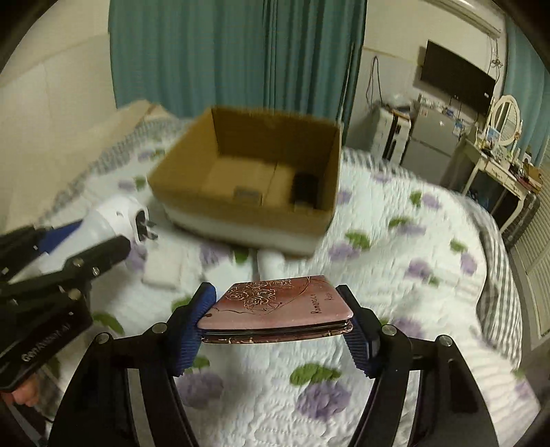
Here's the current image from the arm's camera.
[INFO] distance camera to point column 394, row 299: 8.3 inches
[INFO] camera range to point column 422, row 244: 9.7 inches
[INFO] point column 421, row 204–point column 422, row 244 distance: 5.3 inches
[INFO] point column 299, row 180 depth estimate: 14.3 inches
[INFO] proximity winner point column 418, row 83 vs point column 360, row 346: point column 360, row 346
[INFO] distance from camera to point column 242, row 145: 14.5 inches
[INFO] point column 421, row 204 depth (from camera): 13.1 inches
